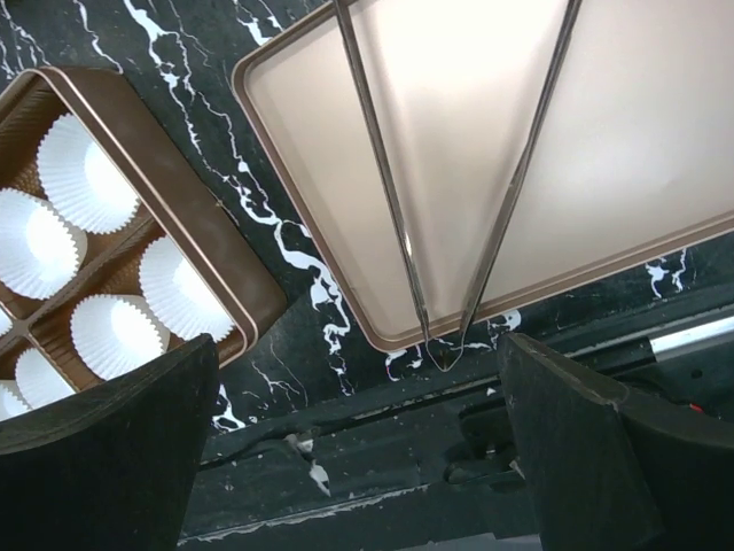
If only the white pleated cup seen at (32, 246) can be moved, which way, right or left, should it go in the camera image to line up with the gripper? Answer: right
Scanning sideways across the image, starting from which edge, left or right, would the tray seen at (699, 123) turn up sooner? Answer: right
